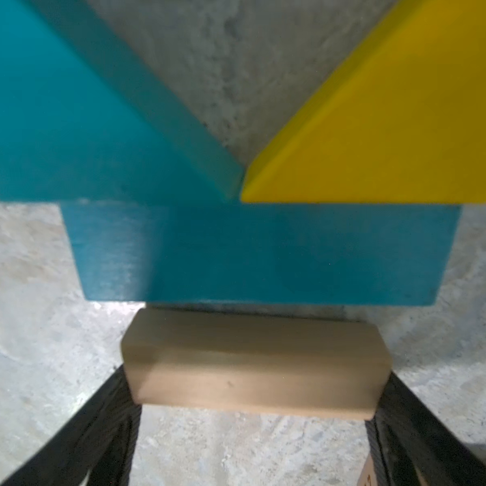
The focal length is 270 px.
To guard the plain tan wooden bar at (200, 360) against a sideways collision with the yellow block at (403, 132), on which side of the plain tan wooden bar should a bumper go, left or right?
(A) left
(B) right
Answer: (B) right
With only the camera's flash as light, would the plain tan wooden bar receive more flash light than the yellow block at (403, 132)?
(A) yes
(B) no
Answer: (B) no
If a zoomed-in crop is centered on the yellow block at (403, 132) and I want it on the plain tan wooden bar instead, which way do I slide the crop, left or right?
(A) right
(B) left
Answer: (B) left
Dragging both straight at the camera, does the plain tan wooden bar reach it after the yellow block at (403, 132)?
(A) yes
(B) no
Answer: (A) yes
